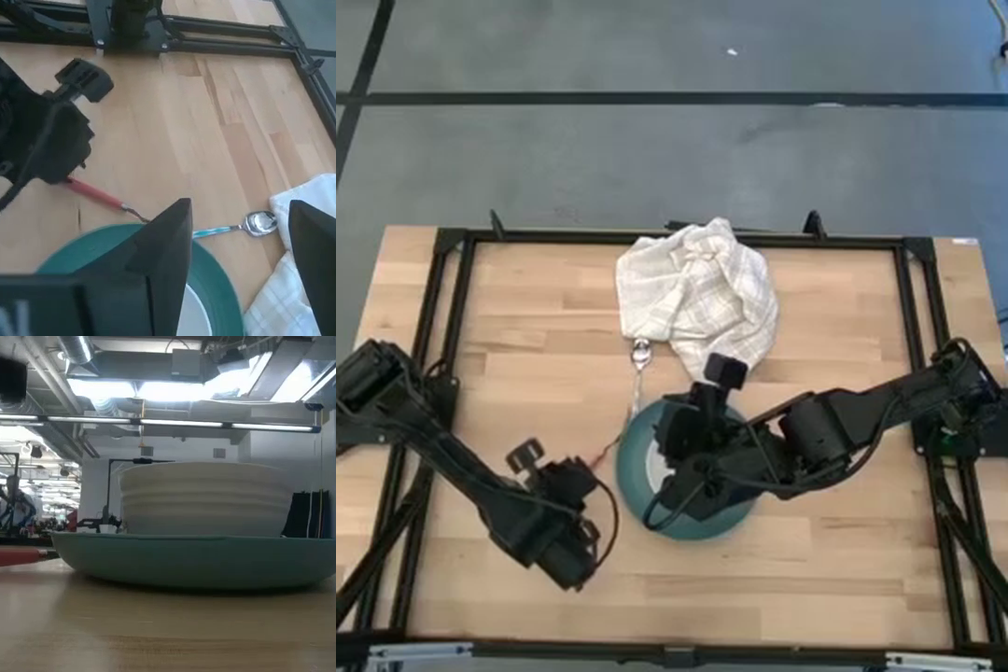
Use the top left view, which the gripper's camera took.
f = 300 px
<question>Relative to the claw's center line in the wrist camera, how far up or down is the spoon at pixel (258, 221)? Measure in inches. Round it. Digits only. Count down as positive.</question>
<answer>7</answer>
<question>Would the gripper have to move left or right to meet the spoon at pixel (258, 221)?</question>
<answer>right</answer>
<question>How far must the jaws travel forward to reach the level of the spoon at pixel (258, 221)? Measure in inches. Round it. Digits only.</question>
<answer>11</answer>
